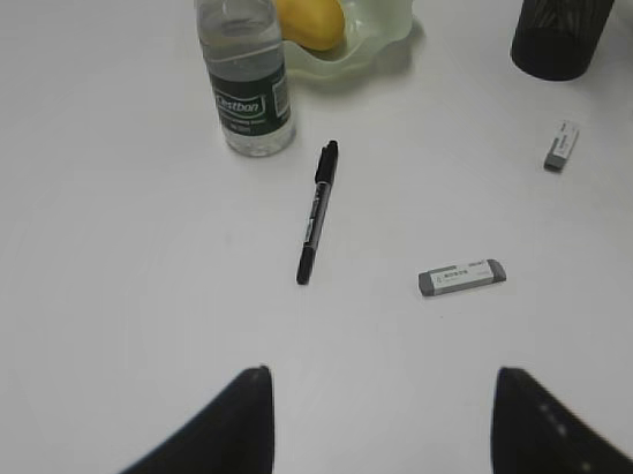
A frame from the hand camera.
Question: Should a hand pushing the bottle seen at (239, 31) toward the gripper rest on its left side, camera's view?
Answer: yes

Question: Hand placement for shoving the bottle seen at (239, 31) toward the gripper: right or left side of it, from the camera's view?
Answer: left

